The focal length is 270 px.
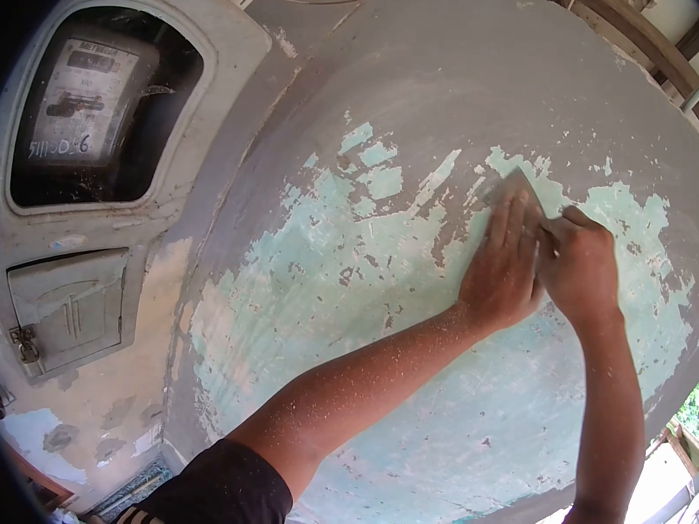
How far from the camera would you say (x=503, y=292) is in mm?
278

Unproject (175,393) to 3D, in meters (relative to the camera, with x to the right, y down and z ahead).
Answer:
(-0.644, 0.463, 0.736)

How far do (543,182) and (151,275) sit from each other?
2.292ft

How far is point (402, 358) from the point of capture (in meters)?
0.265

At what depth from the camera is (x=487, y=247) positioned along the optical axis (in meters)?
0.300

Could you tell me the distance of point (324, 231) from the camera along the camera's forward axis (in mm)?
421

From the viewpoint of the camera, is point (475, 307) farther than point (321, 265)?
No

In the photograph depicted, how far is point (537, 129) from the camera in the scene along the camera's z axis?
0.277 metres

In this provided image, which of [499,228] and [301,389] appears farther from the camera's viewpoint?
[499,228]

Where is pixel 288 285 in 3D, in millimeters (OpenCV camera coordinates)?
(-106, 40, 457)

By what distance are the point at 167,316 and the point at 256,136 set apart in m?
0.490

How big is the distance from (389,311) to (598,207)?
356 millimetres

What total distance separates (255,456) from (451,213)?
0.362m

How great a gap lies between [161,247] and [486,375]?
60.3 centimetres

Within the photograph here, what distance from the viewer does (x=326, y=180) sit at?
1.348ft

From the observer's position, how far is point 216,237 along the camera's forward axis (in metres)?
0.521

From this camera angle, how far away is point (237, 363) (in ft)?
1.792

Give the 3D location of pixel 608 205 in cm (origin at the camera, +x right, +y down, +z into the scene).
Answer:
(36.6, -8.4, 24.4)

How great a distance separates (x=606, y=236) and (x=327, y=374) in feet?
0.997

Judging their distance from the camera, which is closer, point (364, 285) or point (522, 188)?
point (522, 188)

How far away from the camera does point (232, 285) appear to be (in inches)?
20.33
